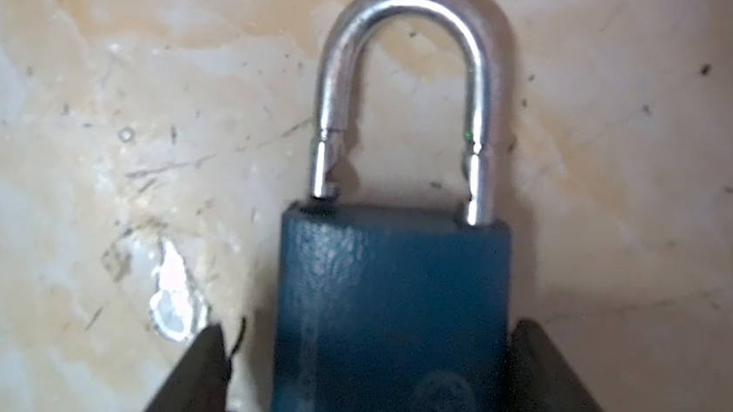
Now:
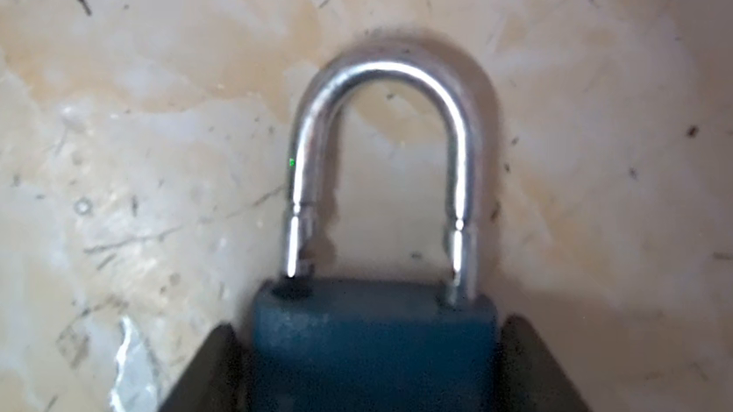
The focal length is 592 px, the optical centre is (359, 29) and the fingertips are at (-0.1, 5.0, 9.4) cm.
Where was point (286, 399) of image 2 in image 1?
[312, 306]
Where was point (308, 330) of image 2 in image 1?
[332, 246]
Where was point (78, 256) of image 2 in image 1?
[122, 180]
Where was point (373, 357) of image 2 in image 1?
[393, 268]
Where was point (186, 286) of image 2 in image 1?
[220, 209]
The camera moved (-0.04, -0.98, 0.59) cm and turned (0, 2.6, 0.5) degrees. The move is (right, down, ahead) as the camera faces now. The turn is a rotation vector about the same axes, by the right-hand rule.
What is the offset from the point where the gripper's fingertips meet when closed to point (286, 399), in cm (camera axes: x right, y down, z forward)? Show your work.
In image 1: (312, 306)
Lens distortion: small
Corrected for the turn = (312, 306) rotated by (0, -2.6, -0.5) degrees = (287, 308)
Parallax in y = 308 − 399 = -91 px
Pixels from centre = 308 − 29 = 279 px
Depth = (focal length × move down − pixels from centre × move ahead) / parallax = (592 × (-0.98) − 279 × 0.59) / (-91) = (-580.16 − 164.61) / (-91) = -744.77 / (-91) = 8.2 cm
Right of the camera ≈ -1.0 cm
Down from the camera ≈ 4.8 cm
Offset = (right, down, depth) − fingertips = (-1.0, 4.8, 8.2) − (-0.1, 5.0, 9.4) = (-0.9, -0.2, -1.2) cm
Would the fingertips close on that exact spot? yes
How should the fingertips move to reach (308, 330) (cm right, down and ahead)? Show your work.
In image 1: (332, 246)
Lens distortion: small
Corrected for the turn = (332, 246) rotated by (0, -2.6, -0.5) degrees = (307, 247)
Parallax in y = 247 − 330 = -83 px
Pixels from centre = 247 − 29 = 218 px
Depth = (focal length × move down − pixels from centre × move ahead) / parallax = (592 × (-0.98) − 218 × 0.59) / (-83) = (-580.16 − 128.62) / (-83) = -708.78 / (-83) = 8.5 cm
Right of the camera ≈ -0.7 cm
Down from the camera ≈ 4.1 cm
Offset = (right, down, depth) − fingertips = (-0.7, 4.1, 8.5) − (-0.1, 5.0, 9.4) = (-0.6, -0.9, -0.9) cm
Would the fingertips close on that exact spot? maybe
